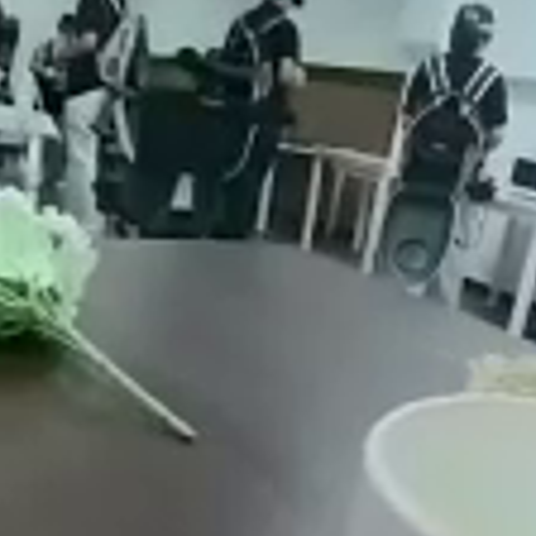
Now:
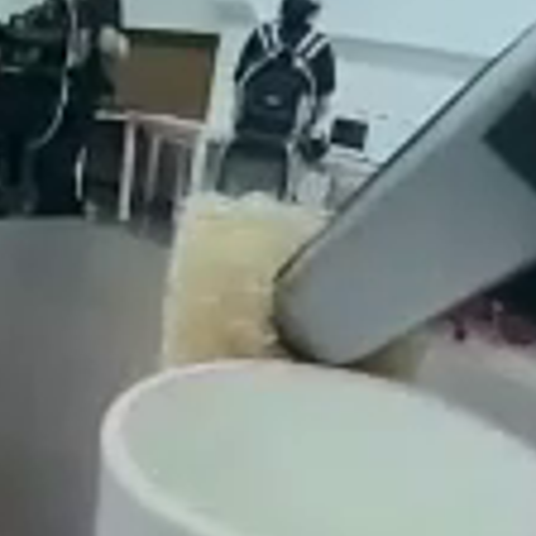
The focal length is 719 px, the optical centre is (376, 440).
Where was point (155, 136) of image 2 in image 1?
[340, 170]
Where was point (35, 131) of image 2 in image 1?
[229, 160]
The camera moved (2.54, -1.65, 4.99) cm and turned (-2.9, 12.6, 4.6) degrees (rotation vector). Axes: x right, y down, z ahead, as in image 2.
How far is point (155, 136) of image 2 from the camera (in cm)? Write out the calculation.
Same point in image 1: (340, 170)
Lens distortion: too large to triangulate
Depth by eye ≈ 383.1 cm
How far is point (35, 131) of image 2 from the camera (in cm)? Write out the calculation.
Same point in image 1: (229, 160)
Lens distortion: too large to triangulate
Depth by eye ≈ 273.6 cm
